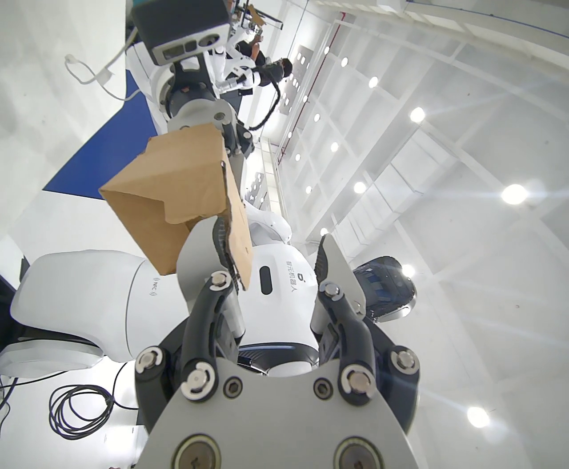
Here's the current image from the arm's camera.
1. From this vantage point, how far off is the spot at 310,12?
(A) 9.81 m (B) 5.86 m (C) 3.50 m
(B)
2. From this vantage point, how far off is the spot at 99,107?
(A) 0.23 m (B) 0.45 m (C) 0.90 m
(B)
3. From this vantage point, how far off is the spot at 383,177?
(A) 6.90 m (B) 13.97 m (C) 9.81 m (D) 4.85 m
(D)
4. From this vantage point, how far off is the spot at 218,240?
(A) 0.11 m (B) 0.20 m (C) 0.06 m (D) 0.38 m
(A)
